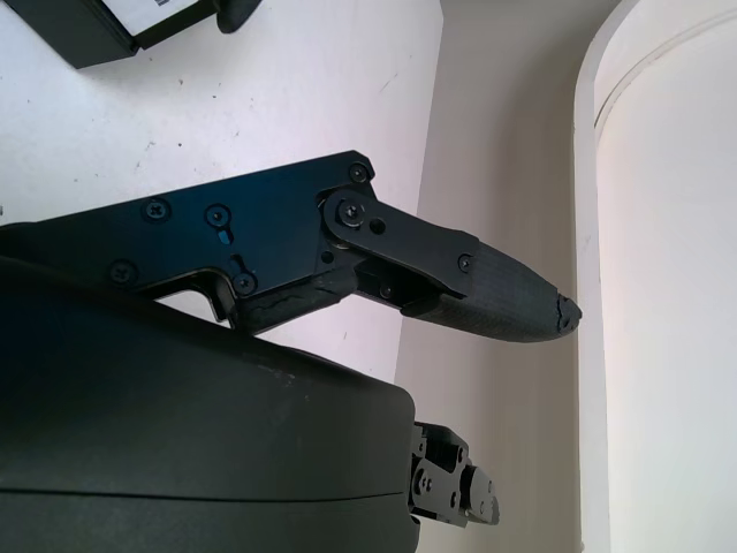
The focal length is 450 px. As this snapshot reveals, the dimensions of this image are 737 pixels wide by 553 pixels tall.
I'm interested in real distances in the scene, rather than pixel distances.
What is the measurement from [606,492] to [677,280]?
0.972 feet

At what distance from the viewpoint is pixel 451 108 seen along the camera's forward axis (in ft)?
2.535

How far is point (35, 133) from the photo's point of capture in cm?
20.0

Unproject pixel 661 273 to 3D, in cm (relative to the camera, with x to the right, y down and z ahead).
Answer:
(38.8, -0.5, 61.5)

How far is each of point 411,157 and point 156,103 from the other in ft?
1.363

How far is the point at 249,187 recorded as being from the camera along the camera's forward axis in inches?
3.16

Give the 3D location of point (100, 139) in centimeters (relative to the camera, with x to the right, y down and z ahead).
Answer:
(-14.2, -7.0, 22.9)

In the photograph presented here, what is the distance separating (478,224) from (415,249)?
65.6 cm

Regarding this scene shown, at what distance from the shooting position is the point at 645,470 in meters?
0.575

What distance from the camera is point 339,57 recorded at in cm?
43.8

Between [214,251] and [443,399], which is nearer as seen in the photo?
[214,251]

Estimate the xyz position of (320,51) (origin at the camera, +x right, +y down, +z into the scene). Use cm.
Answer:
(-5.2, -20.4, 40.7)

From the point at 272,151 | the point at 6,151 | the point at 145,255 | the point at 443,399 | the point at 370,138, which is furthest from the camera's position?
the point at 443,399

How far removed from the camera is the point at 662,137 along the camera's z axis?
2.140 ft

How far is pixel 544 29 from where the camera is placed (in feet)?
2.406

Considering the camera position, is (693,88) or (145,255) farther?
(693,88)

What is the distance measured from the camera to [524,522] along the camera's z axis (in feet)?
1.992

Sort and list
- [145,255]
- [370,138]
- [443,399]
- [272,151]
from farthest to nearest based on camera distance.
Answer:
[443,399], [370,138], [272,151], [145,255]

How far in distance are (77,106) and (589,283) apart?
556 millimetres

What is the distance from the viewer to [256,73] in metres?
0.333

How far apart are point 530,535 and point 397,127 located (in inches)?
22.39

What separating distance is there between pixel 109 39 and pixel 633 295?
2.131 ft
